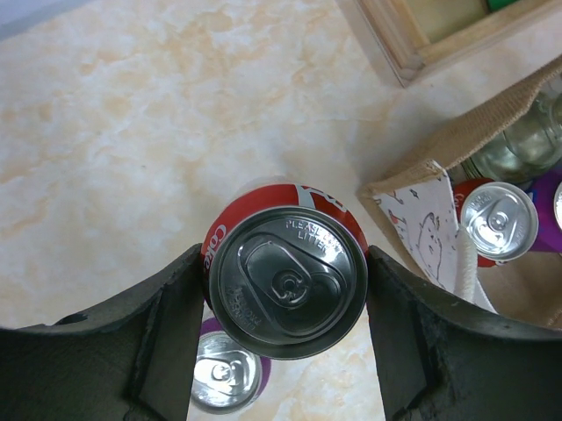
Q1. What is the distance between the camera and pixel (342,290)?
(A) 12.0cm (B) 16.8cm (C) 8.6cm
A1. (A)

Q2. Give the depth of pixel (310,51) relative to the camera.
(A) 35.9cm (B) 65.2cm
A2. (A)

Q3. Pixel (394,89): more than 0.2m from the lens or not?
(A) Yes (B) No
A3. (A)

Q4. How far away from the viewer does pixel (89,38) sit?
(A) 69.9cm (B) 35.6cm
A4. (B)

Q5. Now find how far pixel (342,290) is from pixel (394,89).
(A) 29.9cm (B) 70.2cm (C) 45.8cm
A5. (A)

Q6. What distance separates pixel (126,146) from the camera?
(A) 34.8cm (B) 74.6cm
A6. (A)

